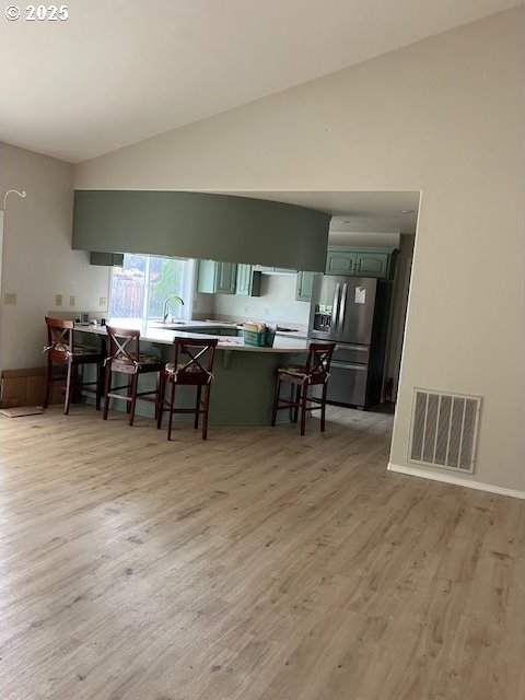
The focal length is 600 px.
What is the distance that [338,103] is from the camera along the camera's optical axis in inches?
195

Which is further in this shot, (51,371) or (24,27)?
(51,371)

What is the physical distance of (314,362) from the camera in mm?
6008

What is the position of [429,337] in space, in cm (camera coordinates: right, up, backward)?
(132, 10, -475)

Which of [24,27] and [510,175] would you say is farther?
[510,175]

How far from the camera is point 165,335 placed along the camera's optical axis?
6.02 m

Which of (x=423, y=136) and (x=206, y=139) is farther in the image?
(x=206, y=139)

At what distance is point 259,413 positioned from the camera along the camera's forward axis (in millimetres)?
6070

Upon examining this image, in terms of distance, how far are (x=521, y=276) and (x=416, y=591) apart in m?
2.51

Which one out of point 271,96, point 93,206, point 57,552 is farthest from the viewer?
point 93,206

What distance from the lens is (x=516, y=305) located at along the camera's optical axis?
4.42 m

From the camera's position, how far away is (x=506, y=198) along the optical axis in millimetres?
4398

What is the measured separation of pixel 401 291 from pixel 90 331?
14.2 feet

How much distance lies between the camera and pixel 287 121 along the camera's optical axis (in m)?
5.18

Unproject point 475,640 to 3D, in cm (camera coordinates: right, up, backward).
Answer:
(91, -125, -257)

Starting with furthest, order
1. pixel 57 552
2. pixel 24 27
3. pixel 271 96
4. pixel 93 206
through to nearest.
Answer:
pixel 93 206, pixel 271 96, pixel 24 27, pixel 57 552

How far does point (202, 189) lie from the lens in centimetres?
564

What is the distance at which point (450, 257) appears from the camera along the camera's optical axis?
4.63 metres

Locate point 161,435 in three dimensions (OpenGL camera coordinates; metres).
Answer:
(-0.91, -0.77, -5.37)

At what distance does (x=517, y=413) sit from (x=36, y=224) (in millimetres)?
4744

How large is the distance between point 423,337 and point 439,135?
5.11ft

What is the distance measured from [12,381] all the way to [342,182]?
3.66m

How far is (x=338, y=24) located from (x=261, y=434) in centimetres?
350
